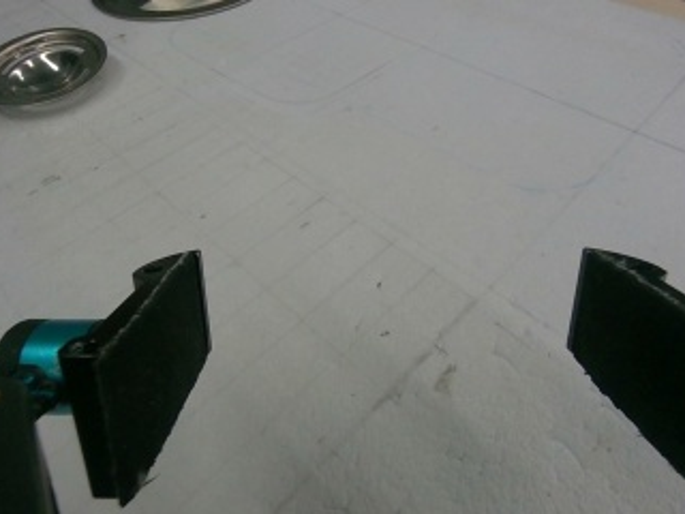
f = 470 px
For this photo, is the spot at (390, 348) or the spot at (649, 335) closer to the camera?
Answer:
the spot at (649, 335)
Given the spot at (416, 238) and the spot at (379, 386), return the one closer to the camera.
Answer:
the spot at (379, 386)
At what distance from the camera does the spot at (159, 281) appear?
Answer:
~83 millimetres
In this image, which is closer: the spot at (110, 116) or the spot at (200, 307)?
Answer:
the spot at (200, 307)
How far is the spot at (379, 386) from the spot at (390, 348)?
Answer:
~14 millimetres
